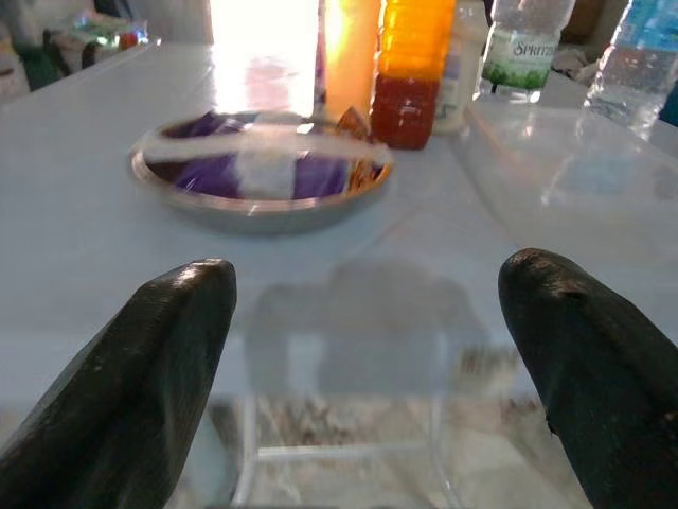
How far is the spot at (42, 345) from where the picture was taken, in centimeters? 18.1 cm, roughly.
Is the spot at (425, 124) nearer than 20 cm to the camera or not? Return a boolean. False
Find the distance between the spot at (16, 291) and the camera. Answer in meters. Approximately 0.204 m.
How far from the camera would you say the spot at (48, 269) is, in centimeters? That's 21.8 cm.
